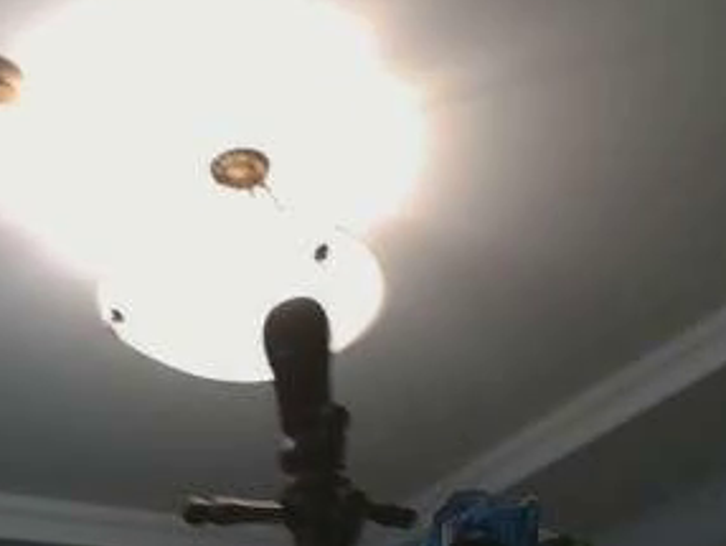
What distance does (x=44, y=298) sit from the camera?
264.9 cm

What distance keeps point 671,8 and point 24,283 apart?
5.509 feet

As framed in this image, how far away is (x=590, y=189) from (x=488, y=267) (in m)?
0.387

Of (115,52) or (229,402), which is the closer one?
(115,52)

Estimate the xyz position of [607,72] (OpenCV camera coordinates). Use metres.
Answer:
(0.537, -0.438, 2.153)

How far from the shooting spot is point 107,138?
7.143 feet

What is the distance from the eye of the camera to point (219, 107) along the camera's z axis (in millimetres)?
2135

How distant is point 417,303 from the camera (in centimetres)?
285.1

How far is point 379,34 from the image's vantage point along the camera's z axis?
79.01 inches

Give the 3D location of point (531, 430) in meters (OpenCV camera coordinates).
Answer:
(0.634, 0.591, 3.658)

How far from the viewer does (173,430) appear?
333.8 centimetres

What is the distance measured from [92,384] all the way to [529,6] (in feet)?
5.825

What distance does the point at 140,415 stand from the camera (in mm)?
3227

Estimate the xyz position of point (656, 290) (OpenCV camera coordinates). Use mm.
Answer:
(889, 54, 2938)

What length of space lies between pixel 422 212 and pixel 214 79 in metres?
0.668

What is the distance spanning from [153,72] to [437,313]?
119.8 cm

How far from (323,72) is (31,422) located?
5.623 feet

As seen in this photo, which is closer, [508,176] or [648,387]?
[508,176]

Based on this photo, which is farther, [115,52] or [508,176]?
[508,176]

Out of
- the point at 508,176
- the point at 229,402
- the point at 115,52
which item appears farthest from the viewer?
the point at 229,402

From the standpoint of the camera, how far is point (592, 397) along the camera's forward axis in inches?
136.51

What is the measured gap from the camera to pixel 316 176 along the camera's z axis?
2.353 metres

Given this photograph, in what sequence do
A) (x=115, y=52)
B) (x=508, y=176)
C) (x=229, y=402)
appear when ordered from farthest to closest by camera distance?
1. (x=229, y=402)
2. (x=508, y=176)
3. (x=115, y=52)
